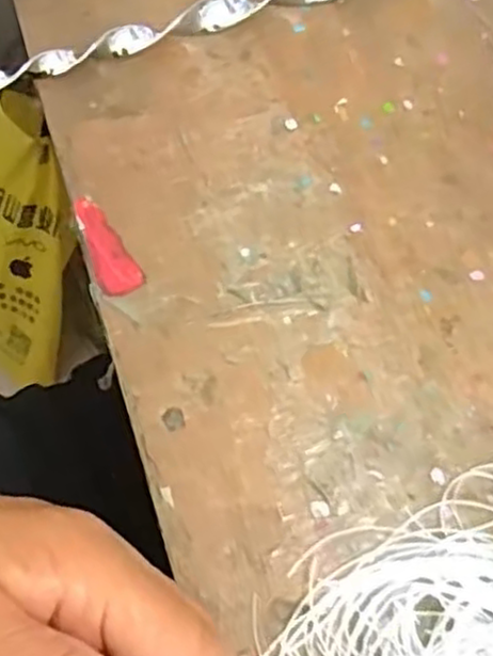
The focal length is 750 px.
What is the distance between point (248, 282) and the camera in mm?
315

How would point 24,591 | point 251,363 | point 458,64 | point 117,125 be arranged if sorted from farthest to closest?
point 458,64 > point 117,125 > point 251,363 > point 24,591

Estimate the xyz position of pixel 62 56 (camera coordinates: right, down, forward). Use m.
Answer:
(-0.084, -0.125, 0.328)

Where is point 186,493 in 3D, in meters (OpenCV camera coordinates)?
(-0.023, 0.060, 0.285)

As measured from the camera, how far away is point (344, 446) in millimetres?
297

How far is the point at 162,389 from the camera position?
29.5 cm

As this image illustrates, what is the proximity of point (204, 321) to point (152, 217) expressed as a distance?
2.07 inches

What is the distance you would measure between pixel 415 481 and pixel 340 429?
32 millimetres

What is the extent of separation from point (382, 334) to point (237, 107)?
12.3 centimetres

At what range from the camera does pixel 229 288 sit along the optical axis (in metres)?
0.31

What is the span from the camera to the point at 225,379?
300 mm

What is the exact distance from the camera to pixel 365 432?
11.81 inches

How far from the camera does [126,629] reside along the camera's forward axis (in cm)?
17.7

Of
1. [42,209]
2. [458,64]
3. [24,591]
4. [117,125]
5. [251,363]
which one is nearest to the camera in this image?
[24,591]

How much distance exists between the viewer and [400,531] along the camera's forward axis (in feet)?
0.94

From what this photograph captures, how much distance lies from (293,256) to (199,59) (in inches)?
4.42

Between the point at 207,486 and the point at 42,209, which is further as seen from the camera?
the point at 42,209

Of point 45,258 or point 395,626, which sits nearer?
point 395,626

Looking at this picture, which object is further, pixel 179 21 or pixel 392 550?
pixel 179 21

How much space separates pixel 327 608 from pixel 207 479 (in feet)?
0.19

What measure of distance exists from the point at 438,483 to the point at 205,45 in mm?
221

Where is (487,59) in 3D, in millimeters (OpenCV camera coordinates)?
(116, -132, 374)

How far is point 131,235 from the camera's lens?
12.46 inches
